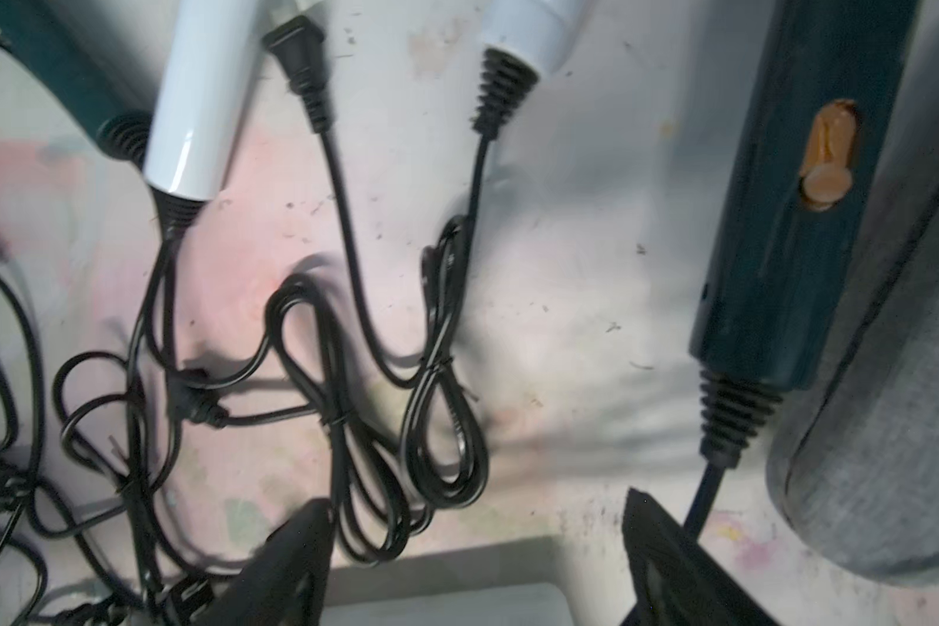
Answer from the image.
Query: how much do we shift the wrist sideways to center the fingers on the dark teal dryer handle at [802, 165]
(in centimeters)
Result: right: 8.8 cm
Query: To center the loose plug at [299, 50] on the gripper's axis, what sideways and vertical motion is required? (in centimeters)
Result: left: 8.0 cm and up: 9.6 cm
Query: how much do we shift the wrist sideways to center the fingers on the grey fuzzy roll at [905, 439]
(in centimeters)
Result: right: 12.3 cm
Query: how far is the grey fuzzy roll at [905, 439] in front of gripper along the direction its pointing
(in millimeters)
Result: 20 mm
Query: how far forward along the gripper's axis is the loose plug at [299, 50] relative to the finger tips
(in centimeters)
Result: 15.0 cm
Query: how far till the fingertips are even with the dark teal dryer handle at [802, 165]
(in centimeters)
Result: 4.5 cm
